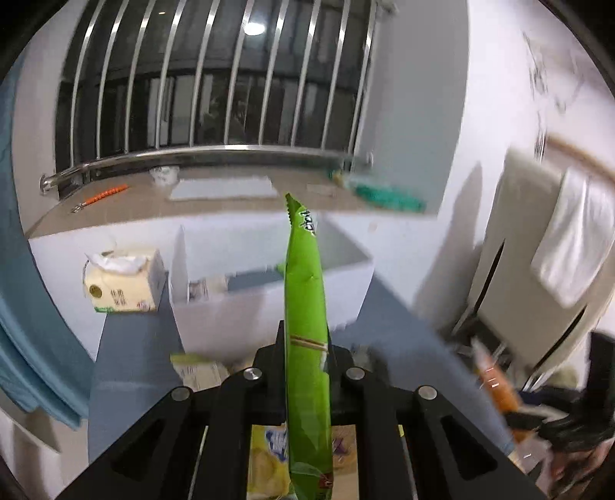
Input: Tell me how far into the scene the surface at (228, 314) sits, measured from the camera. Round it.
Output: 24cm.
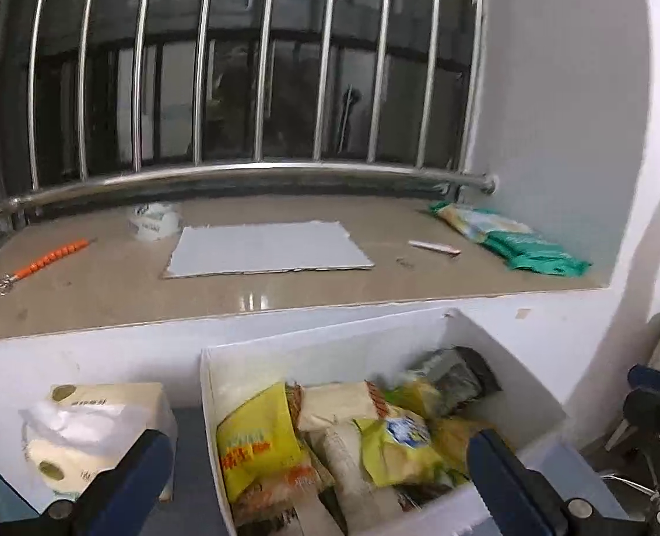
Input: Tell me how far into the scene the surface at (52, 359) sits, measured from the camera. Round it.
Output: 29cm.
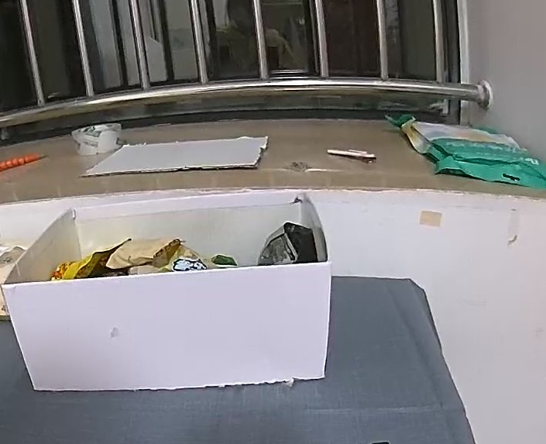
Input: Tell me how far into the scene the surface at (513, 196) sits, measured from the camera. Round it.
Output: 59cm.
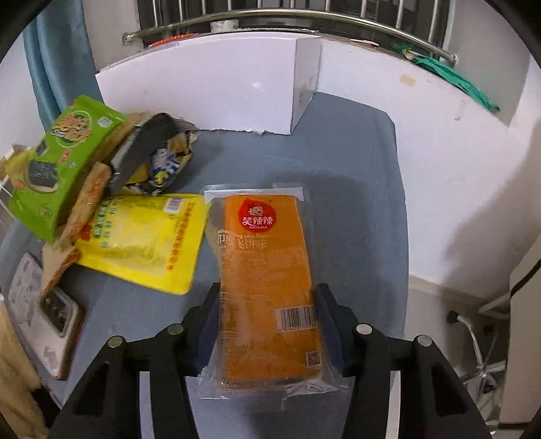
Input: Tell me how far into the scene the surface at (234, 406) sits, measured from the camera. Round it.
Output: 8cm.
